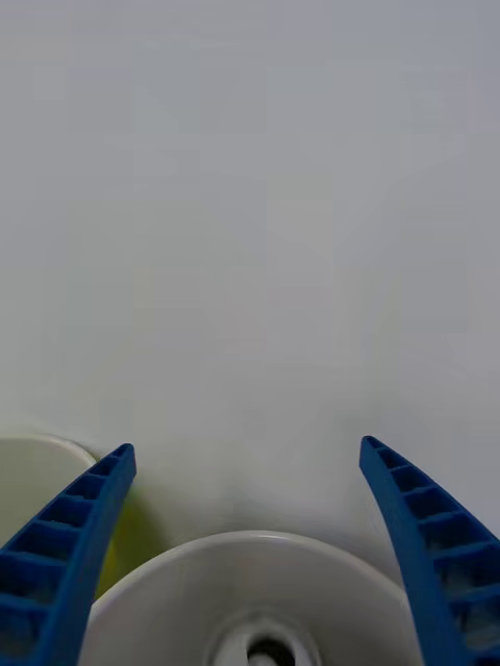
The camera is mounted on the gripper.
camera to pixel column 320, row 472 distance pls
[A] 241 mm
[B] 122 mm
A
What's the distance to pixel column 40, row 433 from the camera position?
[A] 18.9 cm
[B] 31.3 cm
B
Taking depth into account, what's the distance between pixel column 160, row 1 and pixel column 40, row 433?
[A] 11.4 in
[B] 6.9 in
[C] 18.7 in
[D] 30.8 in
A
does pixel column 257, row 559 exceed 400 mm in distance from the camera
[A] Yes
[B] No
B
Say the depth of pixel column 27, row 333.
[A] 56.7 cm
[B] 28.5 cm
B
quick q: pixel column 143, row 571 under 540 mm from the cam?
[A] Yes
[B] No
A
